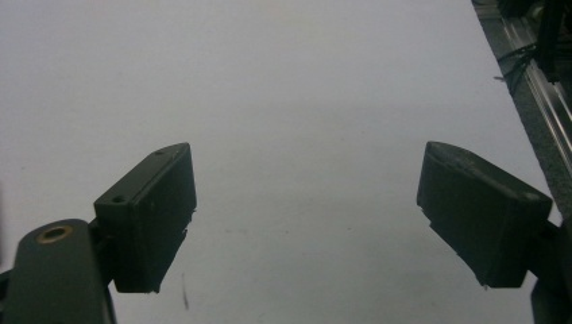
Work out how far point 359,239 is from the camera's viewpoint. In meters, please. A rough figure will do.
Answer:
approximately 0.12 meters
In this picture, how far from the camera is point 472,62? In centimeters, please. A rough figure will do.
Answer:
approximately 17 centimeters
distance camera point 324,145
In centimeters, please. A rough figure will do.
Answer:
approximately 15 centimeters
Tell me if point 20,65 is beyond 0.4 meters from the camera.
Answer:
no
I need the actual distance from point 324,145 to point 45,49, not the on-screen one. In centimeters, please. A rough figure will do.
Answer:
approximately 23 centimeters
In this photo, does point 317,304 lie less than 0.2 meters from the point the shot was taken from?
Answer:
yes
